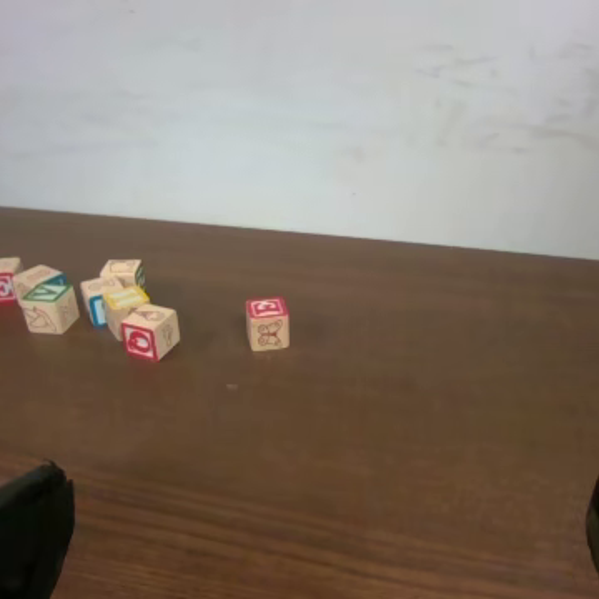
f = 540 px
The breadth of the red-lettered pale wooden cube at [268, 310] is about three centimetres.
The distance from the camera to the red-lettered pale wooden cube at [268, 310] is forty-two centimetres.
